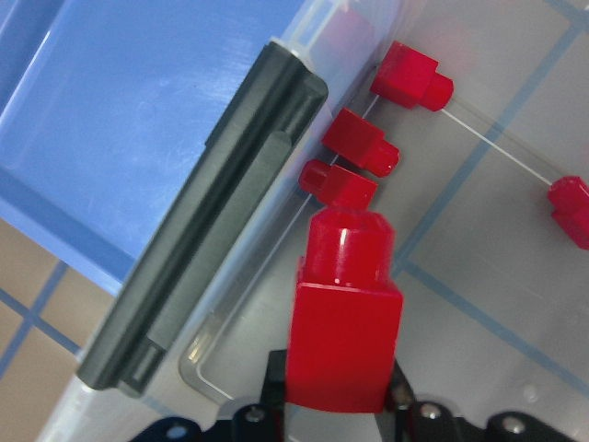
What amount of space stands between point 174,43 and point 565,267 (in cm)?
37.0

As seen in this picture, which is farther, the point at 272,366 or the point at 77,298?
the point at 77,298

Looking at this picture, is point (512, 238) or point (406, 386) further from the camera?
point (512, 238)

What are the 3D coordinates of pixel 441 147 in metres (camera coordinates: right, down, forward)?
(0.117, -0.061, 0.345)

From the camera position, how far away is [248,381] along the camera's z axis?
0.38m

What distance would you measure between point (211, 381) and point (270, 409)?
287 mm

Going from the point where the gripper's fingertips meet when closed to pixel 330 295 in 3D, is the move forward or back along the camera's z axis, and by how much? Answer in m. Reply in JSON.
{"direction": "back", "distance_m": 0.039}

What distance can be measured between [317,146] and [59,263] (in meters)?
0.25

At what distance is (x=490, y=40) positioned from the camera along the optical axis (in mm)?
333

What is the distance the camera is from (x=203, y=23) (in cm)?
35.1

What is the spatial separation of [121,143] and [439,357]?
327 millimetres

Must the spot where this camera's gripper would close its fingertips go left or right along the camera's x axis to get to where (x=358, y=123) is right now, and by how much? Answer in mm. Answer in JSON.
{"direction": "right", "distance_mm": 33}

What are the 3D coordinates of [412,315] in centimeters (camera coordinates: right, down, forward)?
(9.8, 7.8, 36.0)

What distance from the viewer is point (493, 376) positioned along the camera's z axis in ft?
1.18

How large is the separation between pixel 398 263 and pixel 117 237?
0.800 feet

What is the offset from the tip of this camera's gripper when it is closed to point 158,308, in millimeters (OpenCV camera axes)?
(-76, -18, 37)

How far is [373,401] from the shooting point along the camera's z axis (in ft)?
0.41

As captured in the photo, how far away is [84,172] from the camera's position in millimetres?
370

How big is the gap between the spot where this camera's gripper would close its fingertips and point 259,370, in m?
0.23

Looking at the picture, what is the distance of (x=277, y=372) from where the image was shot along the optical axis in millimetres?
139

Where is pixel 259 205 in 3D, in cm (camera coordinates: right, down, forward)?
(-1.8, -0.8, 19.9)

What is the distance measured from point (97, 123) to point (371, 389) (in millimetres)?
336

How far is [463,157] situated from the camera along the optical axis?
1.131 feet

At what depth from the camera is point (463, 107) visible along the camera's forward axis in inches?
13.36
